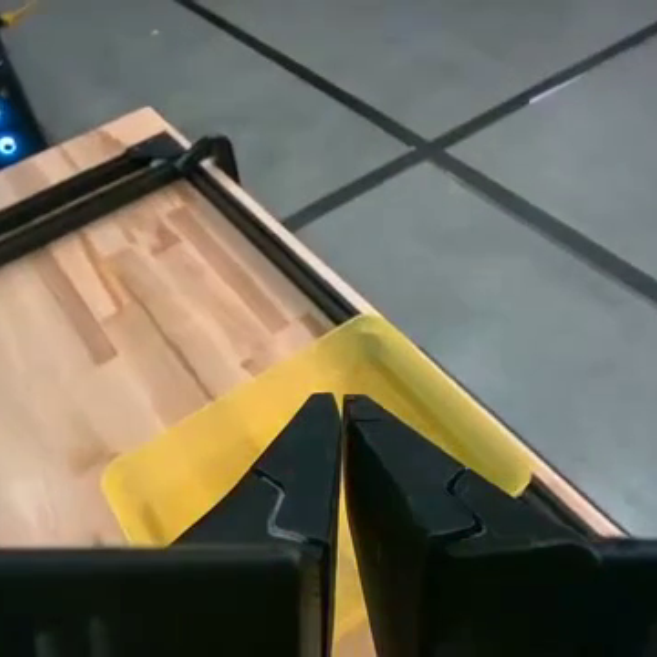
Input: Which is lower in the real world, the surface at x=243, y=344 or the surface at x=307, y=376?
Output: The surface at x=243, y=344 is lower.
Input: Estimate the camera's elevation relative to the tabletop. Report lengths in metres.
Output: It's 0.449 m up.
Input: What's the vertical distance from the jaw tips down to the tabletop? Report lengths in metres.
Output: The tips are 0.352 m up.
